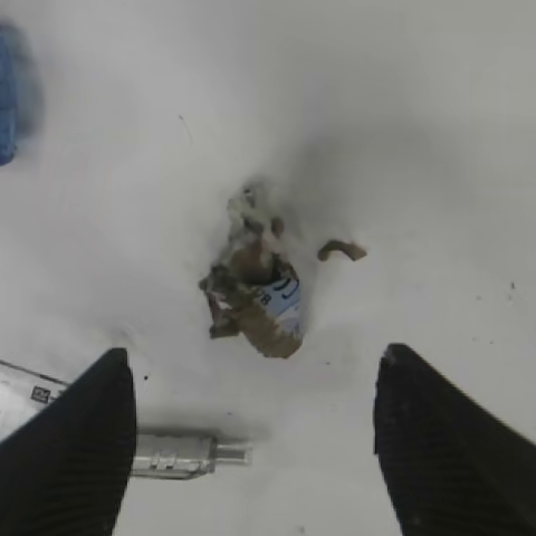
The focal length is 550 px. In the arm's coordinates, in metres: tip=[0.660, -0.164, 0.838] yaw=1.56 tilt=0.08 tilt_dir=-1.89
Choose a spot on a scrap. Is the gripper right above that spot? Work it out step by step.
Scrap: pixel (257, 293)
Going straight down, the gripper lands at: (255, 320)
Error right in the picture ≈ 0.000 m
Error up in the picture ≈ 0.007 m
Picture right, in the arm's axes = (cos(yaw), sin(yaw)) = (cos(1.56), sin(1.56)) = (0.011, 1.000)
Picture up, in the arm's axes = (-sin(yaw), cos(yaw)) = (-1.000, 0.011)
Move = error right * picture right + error up * picture up = 0.000 * (0.011, 1.000) + 0.007 * (-1.000, 0.011) = (-0.007, 0.000) m
Goal = tip + move = (0.660, -0.164) + (-0.007, 0.000) = (0.653, -0.164) m
Distance to move = sqrt((-0.007)^2 + 0.000^2) = 0.007 m
Lined up (within 0.02 m)? 0.007 < 0.02, so yes
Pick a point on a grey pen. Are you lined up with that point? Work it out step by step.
Grey pen: pixel (178, 456)
Going straight down, the gripper lands at: (255, 320)
Error right in the picture ≈ -0.023 m
Error up in the picture ≈ -0.055 m
Picture right, in the arm's axes = (cos(yaw), sin(yaw)) = (cos(1.56), sin(1.56)) = (0.011, 1.000)
Picture up, in the arm's axes = (-sin(yaw), cos(yaw)) = (-1.000, 0.011)
Move = error right * picture right + error up * picture up = -0.023 * (0.011, 1.000) + (-0.055) * (-1.000, 0.011) = (0.055, -0.024) m
Goal = tip + move = (0.660, -0.164) + (0.055, -0.024) = (0.715, -0.188) m
Distance to move = sqrt(0.055^2 + (-0.024)^2) = 0.060 m
Lined up (within 0.02 m)? 0.060 >= 0.02, so no
